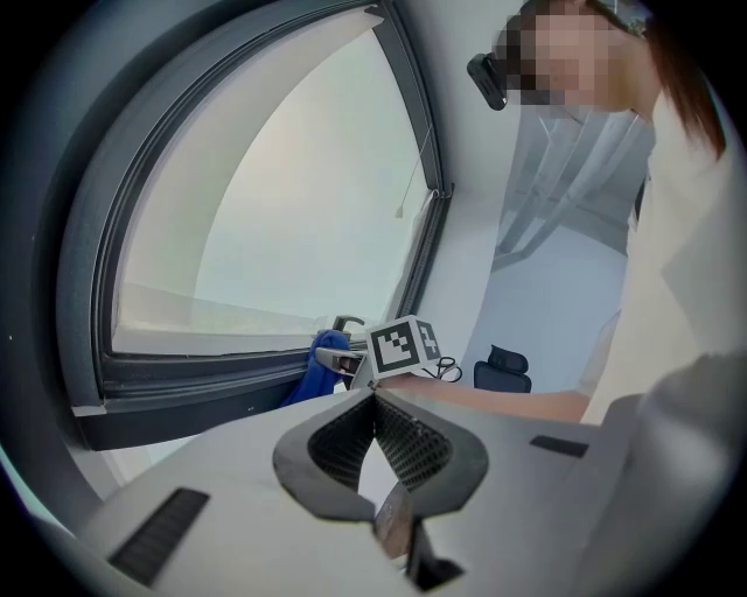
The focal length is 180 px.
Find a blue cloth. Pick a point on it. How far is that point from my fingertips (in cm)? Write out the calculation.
Where the fingertips would meet: pixel (383, 380), depth ≈ 11.0 cm
Blue cloth: pixel (316, 372), depth ≈ 27.3 cm
Ahead = object depth - fingertip depth = 27.3 - 11.0 = 16.3 cm
Right of the fingertips ≈ -9.9 cm
Down from the fingertips ≈ 6.7 cm
Total distance = √(ahead² + right² + down²) = √(16.3² + (-9.9)² + 6.7²) = 20.2 cm
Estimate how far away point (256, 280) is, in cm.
23.4
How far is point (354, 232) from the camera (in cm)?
39.9
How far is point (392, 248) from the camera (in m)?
0.608
